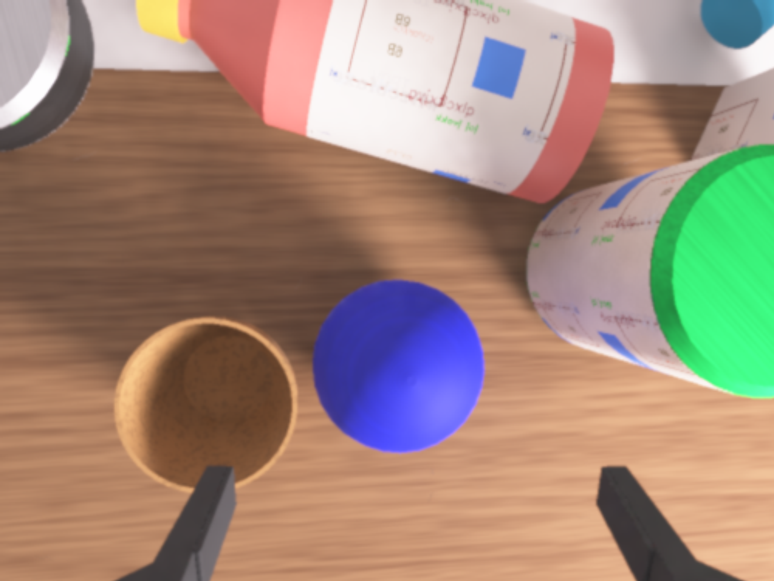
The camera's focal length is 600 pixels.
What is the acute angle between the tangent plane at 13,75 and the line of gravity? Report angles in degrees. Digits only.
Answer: 90
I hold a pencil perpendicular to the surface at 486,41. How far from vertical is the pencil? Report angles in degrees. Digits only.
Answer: 7
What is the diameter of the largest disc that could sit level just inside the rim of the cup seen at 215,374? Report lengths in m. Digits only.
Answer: 0.058
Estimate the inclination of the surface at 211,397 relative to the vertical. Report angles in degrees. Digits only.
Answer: 90
